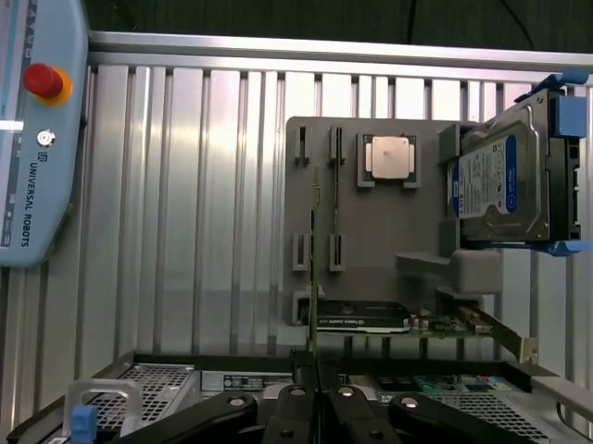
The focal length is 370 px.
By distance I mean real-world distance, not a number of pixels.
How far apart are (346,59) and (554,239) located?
0.275 m

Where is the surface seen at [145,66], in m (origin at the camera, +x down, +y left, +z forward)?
(-0.171, 0.160, 0.385)

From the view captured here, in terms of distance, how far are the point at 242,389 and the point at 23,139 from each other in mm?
318

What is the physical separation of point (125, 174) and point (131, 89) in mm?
92

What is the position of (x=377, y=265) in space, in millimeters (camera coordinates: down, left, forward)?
(41, -84, 376)

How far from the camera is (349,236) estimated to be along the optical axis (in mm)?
377

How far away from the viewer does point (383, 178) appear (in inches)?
14.50

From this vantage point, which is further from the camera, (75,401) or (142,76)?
(142,76)

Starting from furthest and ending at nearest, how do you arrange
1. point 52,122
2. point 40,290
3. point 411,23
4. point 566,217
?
1. point 411,23
2. point 40,290
3. point 52,122
4. point 566,217

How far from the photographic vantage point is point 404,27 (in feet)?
4.144

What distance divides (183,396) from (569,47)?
1659 millimetres

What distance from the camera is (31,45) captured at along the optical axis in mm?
346

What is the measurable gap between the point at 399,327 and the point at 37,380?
0.359 meters

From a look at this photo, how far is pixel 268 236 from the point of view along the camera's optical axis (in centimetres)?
37.9

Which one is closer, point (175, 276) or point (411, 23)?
point (175, 276)

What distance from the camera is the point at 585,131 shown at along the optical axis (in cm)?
23.2

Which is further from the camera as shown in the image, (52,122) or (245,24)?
(245,24)

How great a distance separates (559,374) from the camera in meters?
0.382

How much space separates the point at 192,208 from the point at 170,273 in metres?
0.070

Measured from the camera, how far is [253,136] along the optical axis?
38.5cm

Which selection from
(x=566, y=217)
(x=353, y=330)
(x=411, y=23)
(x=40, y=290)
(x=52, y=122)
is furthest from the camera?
(x=411, y=23)

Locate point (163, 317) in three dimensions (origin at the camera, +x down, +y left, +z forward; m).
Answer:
(0.094, 0.135, 0.372)

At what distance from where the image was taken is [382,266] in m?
0.377
